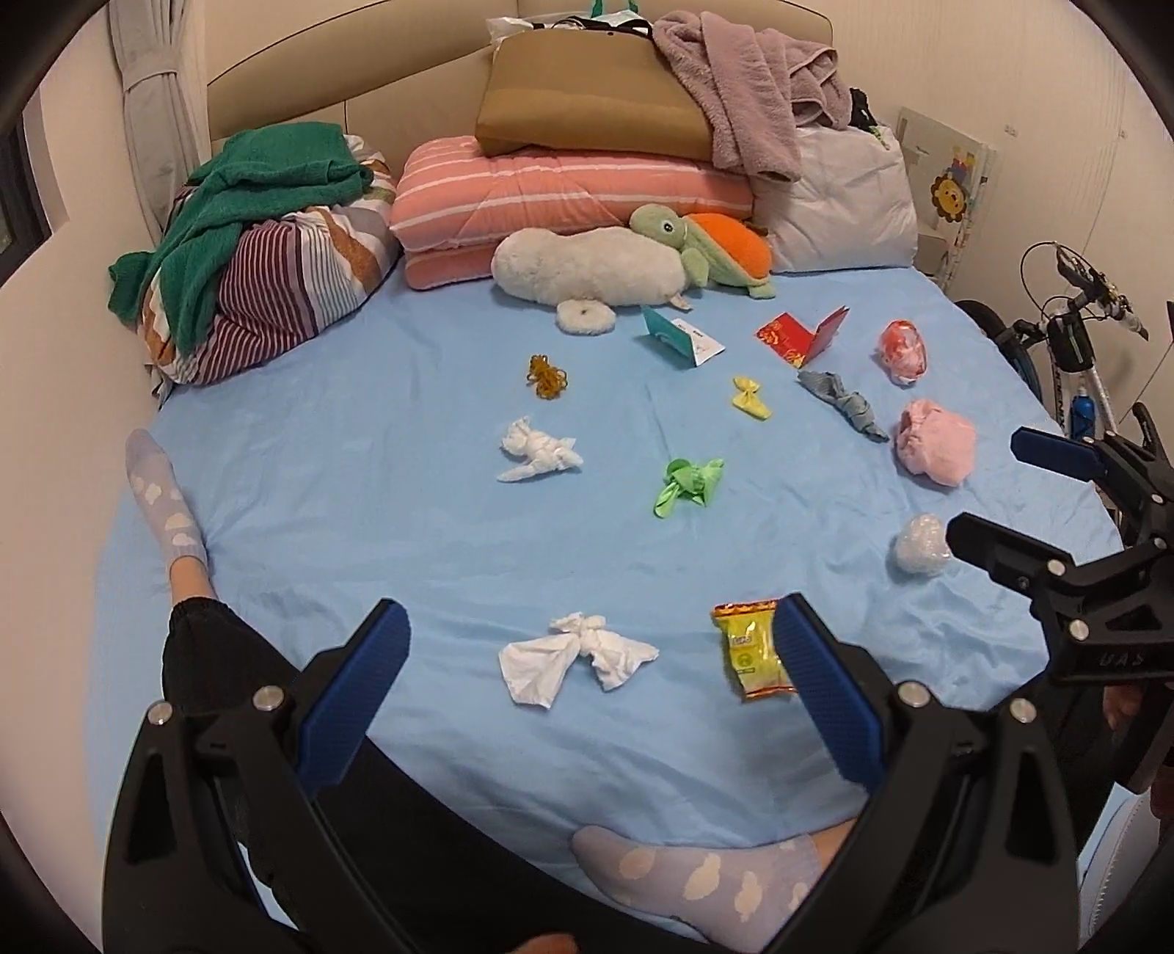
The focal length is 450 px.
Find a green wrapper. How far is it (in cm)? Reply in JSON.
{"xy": [686, 483], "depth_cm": 43.1}
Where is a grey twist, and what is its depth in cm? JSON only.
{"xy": [843, 404], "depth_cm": 51.0}
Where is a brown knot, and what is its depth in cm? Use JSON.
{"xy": [547, 376], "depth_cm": 52.6}
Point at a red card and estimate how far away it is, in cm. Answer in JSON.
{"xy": [799, 340], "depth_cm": 59.0}
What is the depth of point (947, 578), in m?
0.37
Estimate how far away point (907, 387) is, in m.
0.55
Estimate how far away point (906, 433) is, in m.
0.45
